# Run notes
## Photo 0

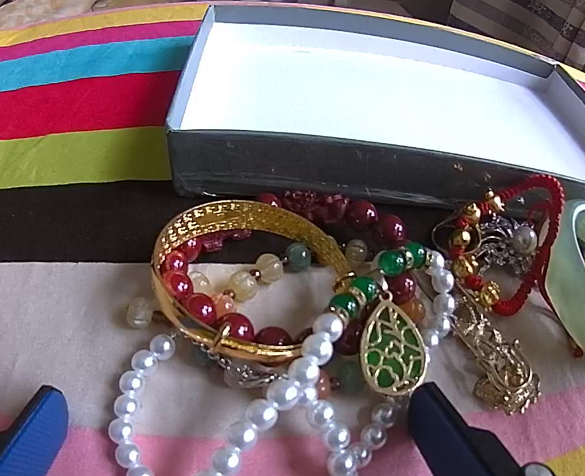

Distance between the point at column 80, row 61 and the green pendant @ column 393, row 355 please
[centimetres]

28.5

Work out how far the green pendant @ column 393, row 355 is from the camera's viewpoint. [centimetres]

11.2

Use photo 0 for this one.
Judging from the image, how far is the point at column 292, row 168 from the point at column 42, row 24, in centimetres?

35.9

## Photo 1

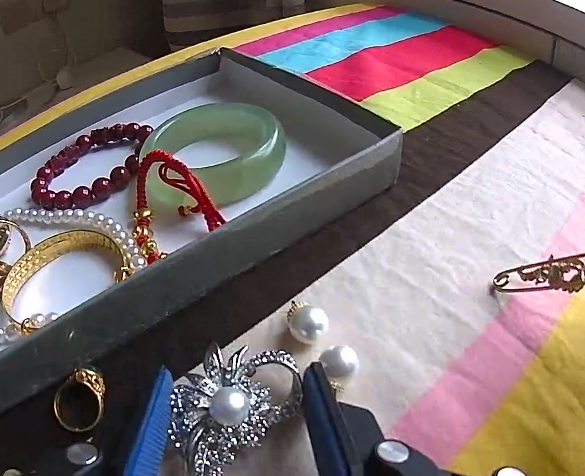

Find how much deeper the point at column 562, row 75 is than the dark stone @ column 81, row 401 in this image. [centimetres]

19.8

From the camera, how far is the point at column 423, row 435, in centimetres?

11.6

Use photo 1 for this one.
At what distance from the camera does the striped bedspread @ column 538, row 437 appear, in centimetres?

11.0

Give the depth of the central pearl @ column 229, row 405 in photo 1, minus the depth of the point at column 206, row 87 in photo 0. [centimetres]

-10.2

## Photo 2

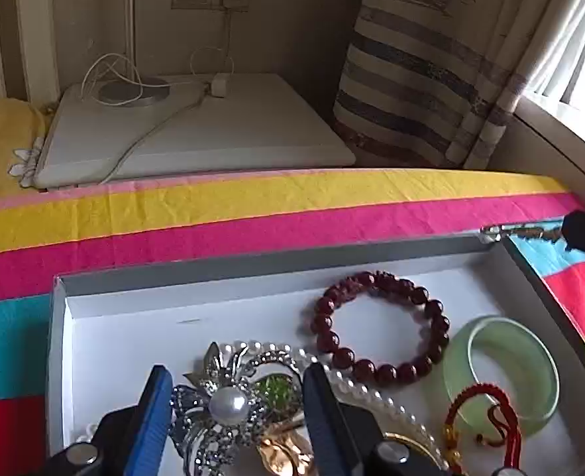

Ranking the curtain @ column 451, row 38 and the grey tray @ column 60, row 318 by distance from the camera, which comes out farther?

curtain

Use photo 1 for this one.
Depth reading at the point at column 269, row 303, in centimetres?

15.6

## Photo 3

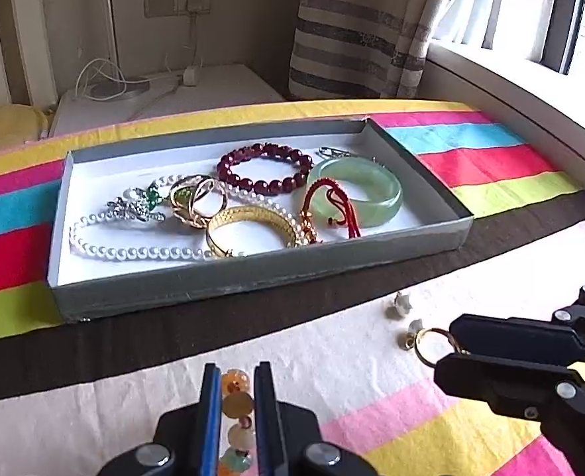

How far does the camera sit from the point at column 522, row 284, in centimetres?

28.5

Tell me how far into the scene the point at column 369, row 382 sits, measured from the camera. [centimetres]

20.9

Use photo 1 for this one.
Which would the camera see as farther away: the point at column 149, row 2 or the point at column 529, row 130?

point at column 149, row 2

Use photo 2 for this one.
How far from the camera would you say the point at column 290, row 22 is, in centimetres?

89.3

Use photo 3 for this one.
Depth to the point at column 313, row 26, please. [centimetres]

81.9

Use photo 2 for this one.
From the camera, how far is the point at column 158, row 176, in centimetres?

58.6

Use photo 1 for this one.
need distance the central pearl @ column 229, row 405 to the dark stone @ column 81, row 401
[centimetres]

6.0

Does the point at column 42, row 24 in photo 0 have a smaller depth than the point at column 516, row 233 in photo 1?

no

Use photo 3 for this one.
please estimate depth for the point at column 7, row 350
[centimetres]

19.1

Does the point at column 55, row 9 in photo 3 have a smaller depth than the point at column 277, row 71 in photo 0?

no

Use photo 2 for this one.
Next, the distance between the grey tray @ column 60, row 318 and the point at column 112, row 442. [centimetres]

11.1

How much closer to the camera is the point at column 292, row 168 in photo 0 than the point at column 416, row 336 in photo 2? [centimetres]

6.8

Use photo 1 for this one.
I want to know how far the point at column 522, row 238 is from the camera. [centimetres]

17.3

